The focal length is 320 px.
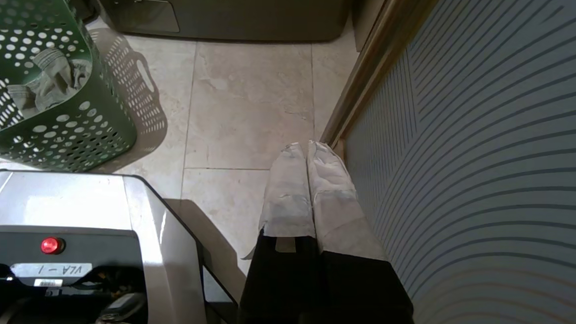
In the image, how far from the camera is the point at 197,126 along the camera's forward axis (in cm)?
82.0

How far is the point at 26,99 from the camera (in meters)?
0.73

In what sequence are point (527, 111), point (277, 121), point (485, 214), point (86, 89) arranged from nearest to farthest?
point (527, 111), point (485, 214), point (86, 89), point (277, 121)

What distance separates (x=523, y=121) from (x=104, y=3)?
0.91 metres

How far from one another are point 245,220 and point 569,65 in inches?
25.80

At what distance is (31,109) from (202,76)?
16.45 inches

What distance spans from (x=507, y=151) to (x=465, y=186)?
5.8 cm

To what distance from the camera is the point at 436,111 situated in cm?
34.7

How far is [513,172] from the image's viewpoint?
0.24m

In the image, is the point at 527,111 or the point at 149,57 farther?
the point at 149,57

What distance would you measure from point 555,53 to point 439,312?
0.26 m

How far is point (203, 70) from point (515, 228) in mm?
809

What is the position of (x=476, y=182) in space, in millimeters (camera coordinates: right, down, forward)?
(164, 18, 281)

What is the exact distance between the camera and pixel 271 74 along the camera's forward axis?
0.89m

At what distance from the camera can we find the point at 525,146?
23.1 cm

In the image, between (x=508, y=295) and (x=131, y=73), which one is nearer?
(x=508, y=295)

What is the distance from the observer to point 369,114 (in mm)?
566

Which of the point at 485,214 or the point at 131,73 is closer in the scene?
the point at 485,214

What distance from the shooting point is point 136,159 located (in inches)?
30.67

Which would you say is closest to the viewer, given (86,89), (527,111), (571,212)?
(571,212)

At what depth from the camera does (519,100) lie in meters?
0.23

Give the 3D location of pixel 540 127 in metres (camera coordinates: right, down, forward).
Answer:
(0.171, -0.023, 0.218)

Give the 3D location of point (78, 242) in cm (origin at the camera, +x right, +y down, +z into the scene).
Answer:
(-32.9, 12.6, 48.4)
